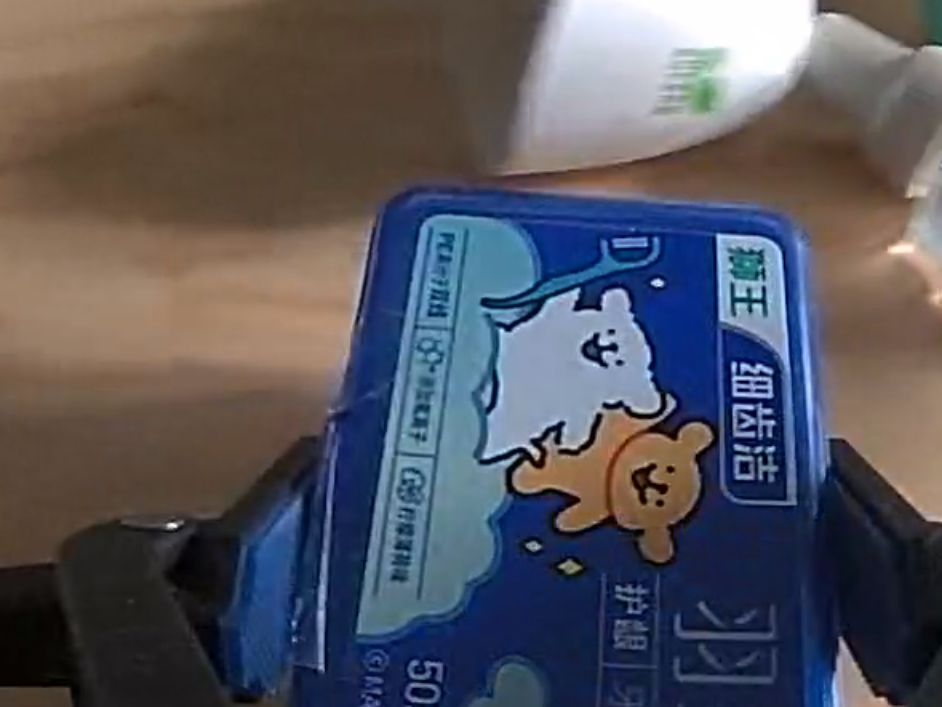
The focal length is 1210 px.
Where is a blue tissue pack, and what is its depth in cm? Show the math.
Position in the image: (566, 592)
Edge pixels: (313, 509), (820, 514)
Apparent size = √((820 − 313)² + (514 − 509)²) = 507 px
Real size ≈ 5.3 cm
Distance = focal length × real size ÷ apparent size = 1210 × 5.3 ÷ 507 = 12.6 cm
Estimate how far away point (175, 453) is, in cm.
16.5
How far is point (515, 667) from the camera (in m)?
0.112
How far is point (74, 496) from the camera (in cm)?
15.8
